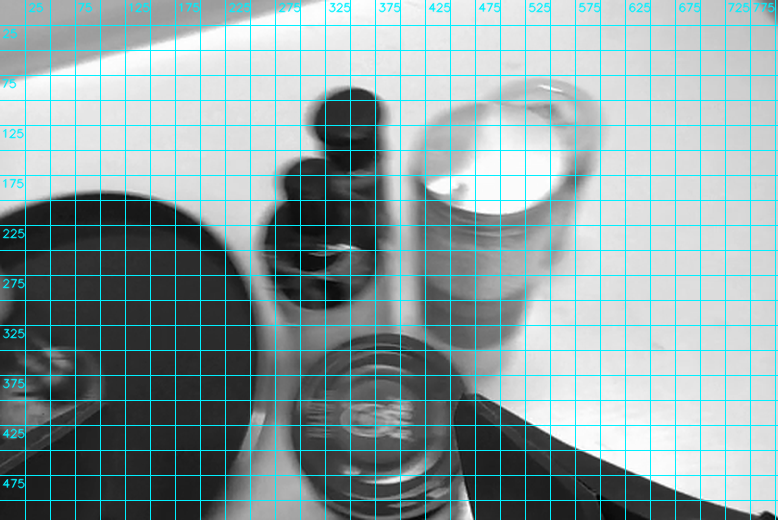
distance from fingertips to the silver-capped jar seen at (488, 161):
138 mm
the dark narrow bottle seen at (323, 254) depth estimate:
265 mm
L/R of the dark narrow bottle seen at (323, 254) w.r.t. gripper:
Right
